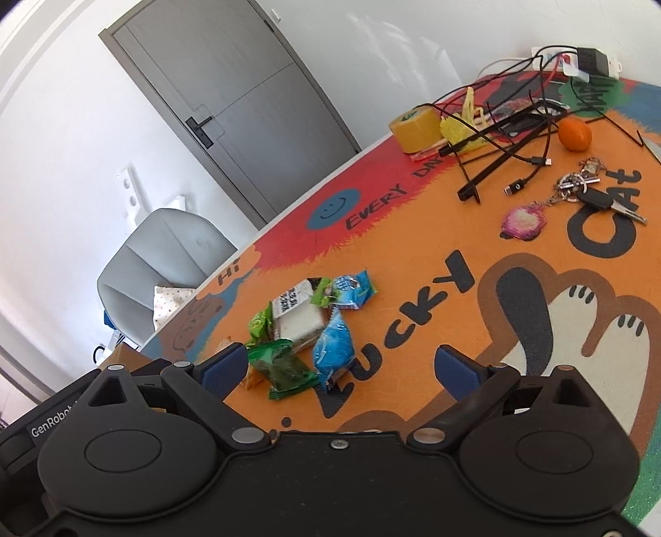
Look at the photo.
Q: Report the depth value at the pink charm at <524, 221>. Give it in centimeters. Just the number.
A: 23.1
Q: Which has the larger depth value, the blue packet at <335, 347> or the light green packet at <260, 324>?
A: light green packet
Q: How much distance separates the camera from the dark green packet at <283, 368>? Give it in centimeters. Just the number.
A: 23.1
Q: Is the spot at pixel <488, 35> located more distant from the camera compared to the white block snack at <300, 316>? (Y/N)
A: Y
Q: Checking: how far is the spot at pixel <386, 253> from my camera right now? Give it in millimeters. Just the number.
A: 309
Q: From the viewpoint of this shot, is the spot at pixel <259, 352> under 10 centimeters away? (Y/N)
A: N
